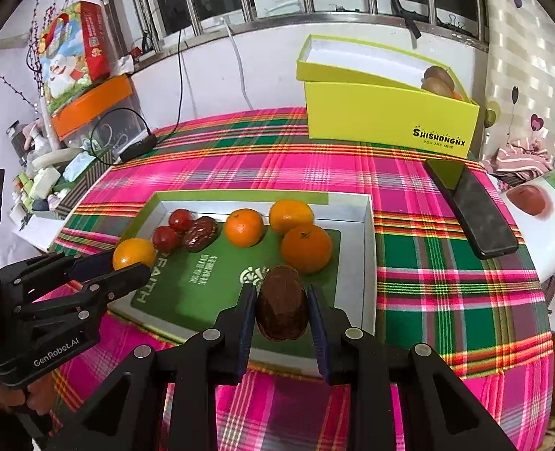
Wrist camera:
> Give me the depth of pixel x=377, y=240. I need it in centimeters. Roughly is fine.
20 centimeters
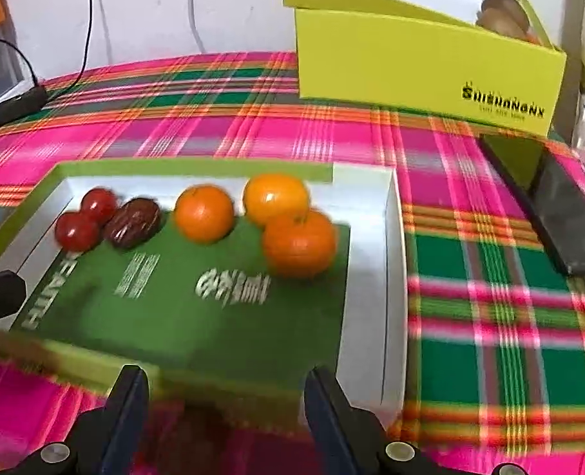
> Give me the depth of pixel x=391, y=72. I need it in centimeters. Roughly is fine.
36 centimeters
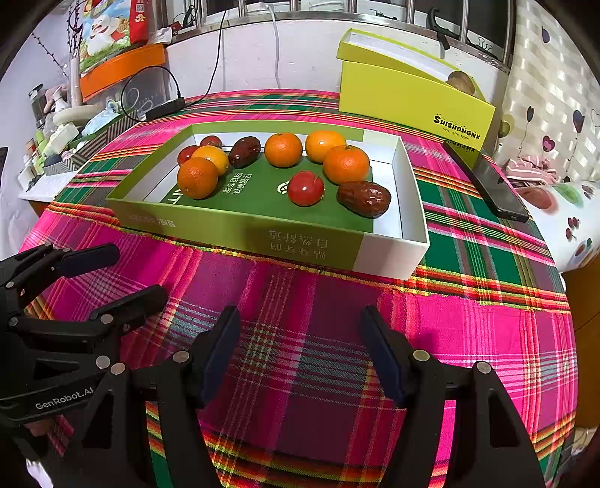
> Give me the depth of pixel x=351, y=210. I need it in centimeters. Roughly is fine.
17 centimeters
